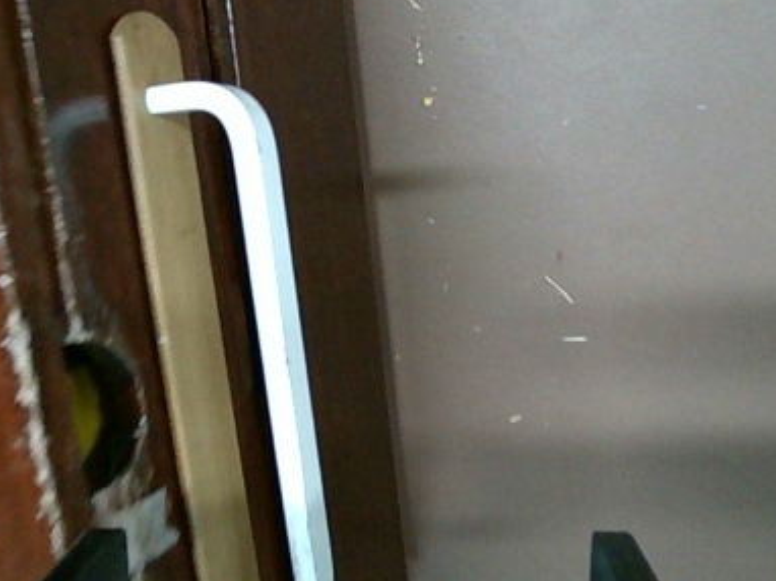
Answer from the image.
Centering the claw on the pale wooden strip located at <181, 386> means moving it 5 centimetres to the left and 2 centimetres up.
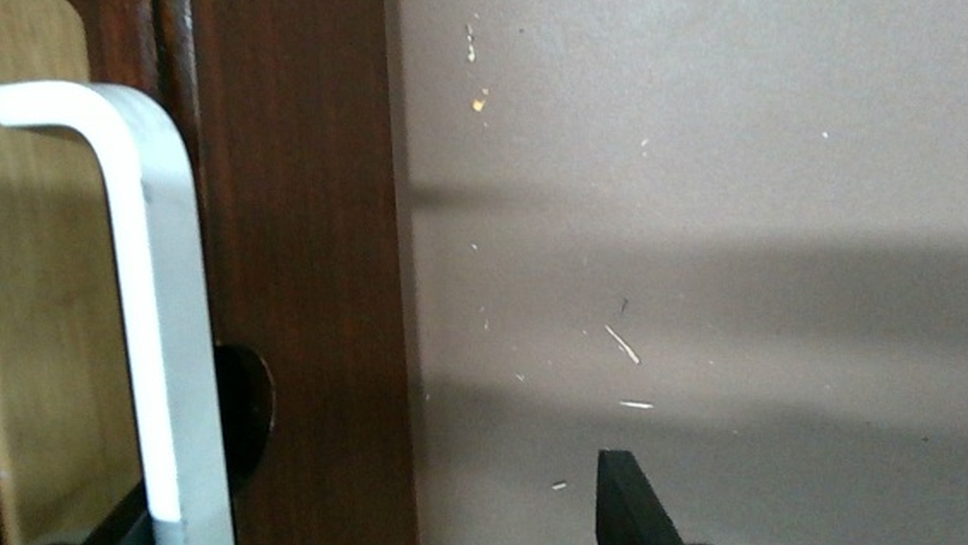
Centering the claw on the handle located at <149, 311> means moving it 4 centimetres to the left and 5 centimetres up.
